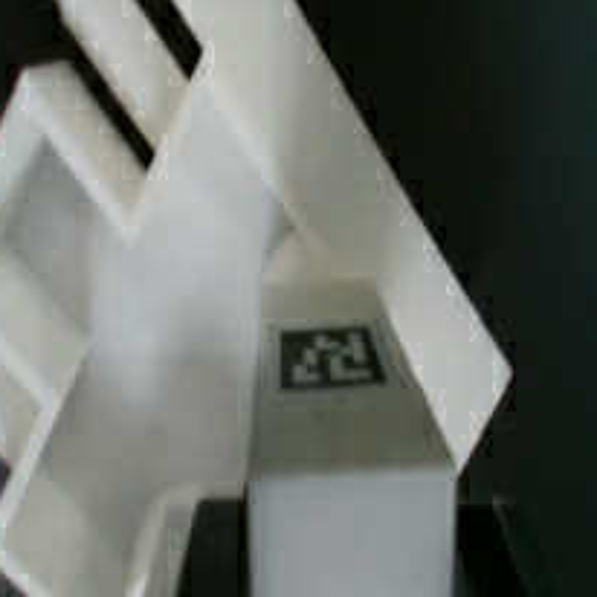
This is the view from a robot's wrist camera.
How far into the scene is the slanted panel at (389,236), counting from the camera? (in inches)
The depth is 5.2in.
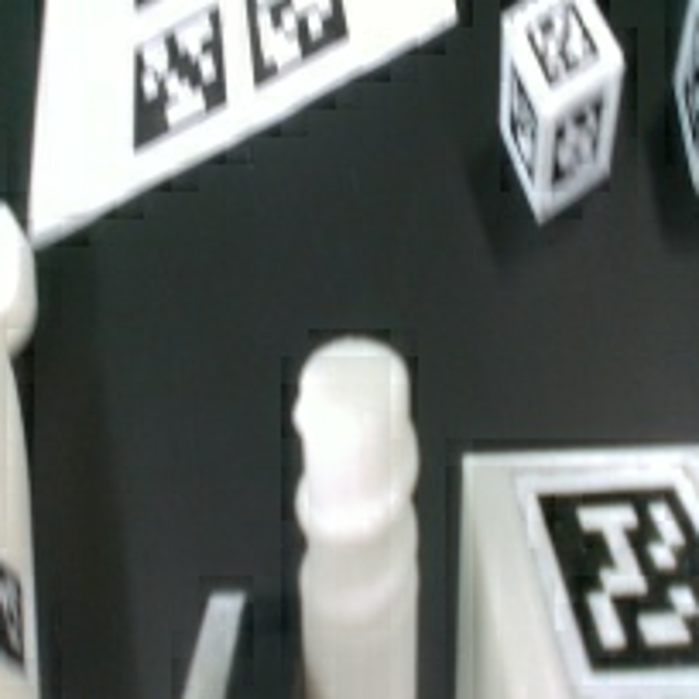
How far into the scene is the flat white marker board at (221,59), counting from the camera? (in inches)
The depth is 10.4in.
